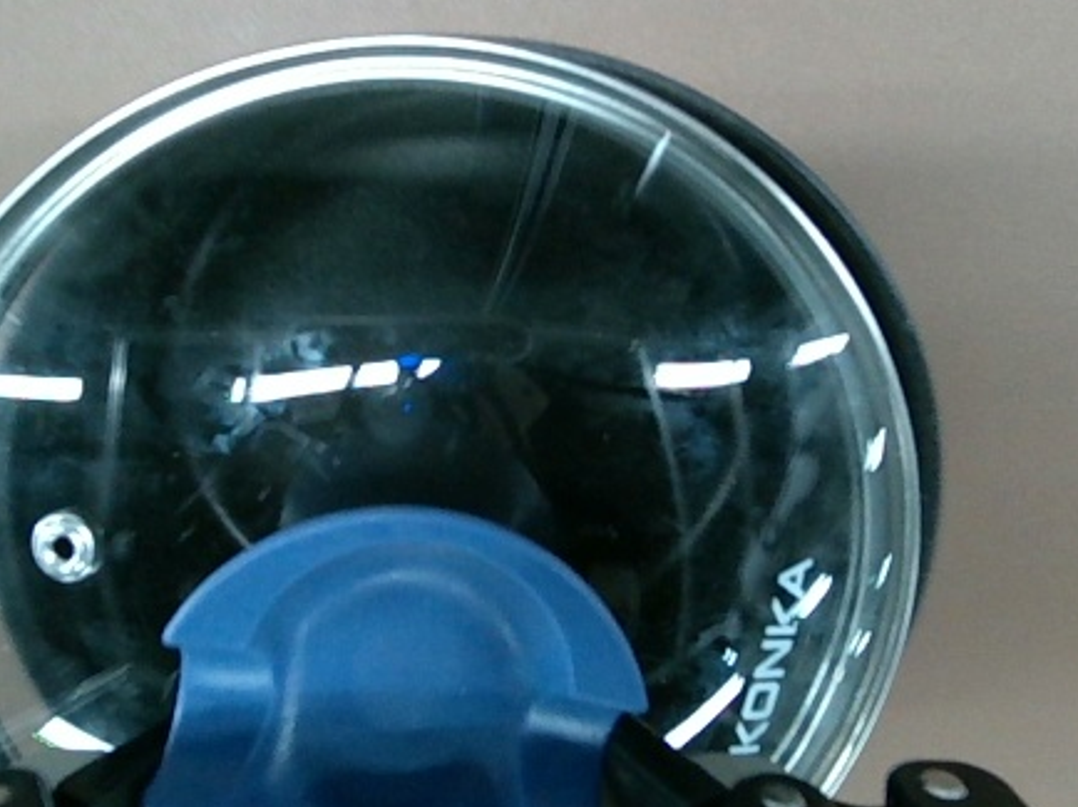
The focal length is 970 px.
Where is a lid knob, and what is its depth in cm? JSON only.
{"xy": [401, 701], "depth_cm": 12.6}
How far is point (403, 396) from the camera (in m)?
0.160
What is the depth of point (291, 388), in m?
0.161
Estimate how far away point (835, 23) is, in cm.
23.0
